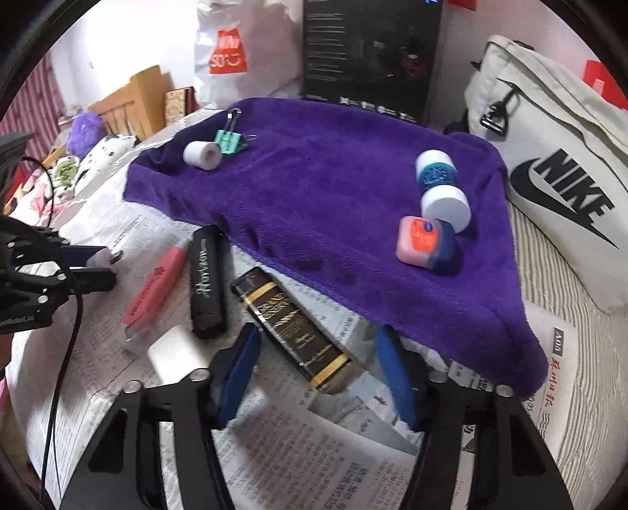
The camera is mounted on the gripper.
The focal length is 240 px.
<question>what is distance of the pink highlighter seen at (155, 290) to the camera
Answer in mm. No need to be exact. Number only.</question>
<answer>125</answer>
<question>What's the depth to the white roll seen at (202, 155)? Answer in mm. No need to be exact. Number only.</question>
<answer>199</answer>
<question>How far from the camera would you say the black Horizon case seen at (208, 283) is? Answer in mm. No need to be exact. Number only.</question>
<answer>129</answer>
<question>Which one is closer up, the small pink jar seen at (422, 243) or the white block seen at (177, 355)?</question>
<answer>white block</answer>
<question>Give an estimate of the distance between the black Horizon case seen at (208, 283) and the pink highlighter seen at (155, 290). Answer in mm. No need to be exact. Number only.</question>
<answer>39</answer>
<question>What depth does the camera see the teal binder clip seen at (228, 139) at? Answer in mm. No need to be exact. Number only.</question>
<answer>226</answer>
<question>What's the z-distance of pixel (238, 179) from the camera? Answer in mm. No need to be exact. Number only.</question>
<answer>201</answer>
